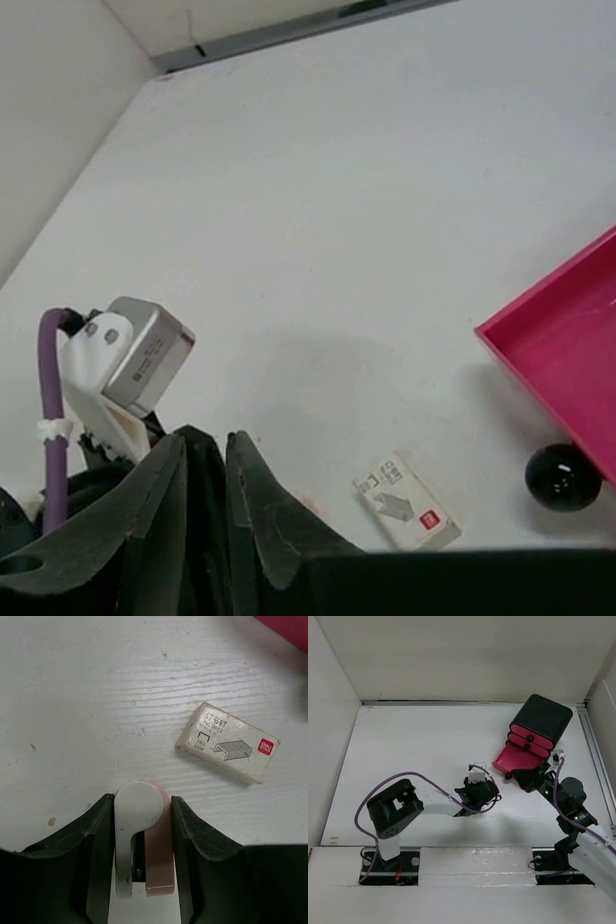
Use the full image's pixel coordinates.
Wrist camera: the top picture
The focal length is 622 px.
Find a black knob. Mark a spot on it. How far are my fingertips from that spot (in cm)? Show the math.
Where the fingertips would meet: pixel (206, 445), depth ≈ 14.9 cm
Black knob: pixel (562, 477), depth ≈ 26.1 cm
Forward = object depth - fingertip depth = 26.1 - 14.9 = 11.2 cm
Right of the fingertips ≈ 14.7 cm
Down from the fingertips ≈ 2.8 cm
Distance = √(forward² + right² + down²) = √(11.2² + 14.7² + 2.8²) = 18.7 cm
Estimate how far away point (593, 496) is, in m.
0.26
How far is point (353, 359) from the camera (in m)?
0.40
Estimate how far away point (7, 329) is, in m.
0.73
